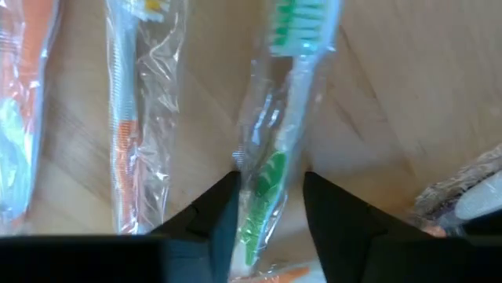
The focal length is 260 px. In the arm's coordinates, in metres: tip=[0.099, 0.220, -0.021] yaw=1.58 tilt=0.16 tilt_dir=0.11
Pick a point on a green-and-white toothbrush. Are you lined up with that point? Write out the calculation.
Green-and-white toothbrush: at (294, 71)
Going straight down, the gripper lands at: (274, 183)
Offset right in the image ≈ 0.002 m
Offset up in the image ≈ 0.051 m
Image right, in the arm's axes = (cos(yaw), sin(yaw)) = (cos(1.58), sin(1.58)) = (-0.009, 1.000)
Image up, in the arm's axes = (-sin(yaw), cos(yaw)) = (-1.000, -0.009)
Move = offset right × image right + offset up × image up = 0.002 × (-0.009, 1.000) + 0.051 × (-1.000, -0.009) = (-0.051, 0.002) m
Target = tip + move = (0.099, 0.220) + (-0.051, 0.002) = (0.048, 0.222) m
Length of the move = √((-0.051)² + 0.002²) = 0.051 m
Lined up (within 0.02 m)? 0.051 ≥ 0.02, so no
